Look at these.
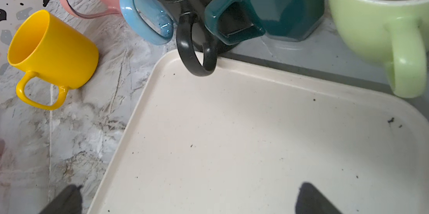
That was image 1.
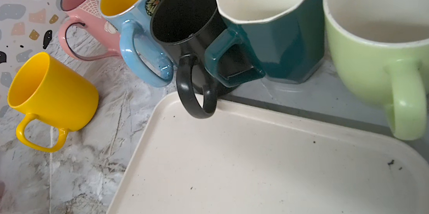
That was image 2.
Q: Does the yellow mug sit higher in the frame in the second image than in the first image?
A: no
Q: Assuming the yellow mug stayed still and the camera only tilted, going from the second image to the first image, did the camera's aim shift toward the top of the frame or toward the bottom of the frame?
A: toward the bottom of the frame
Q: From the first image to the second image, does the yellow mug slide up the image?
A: no
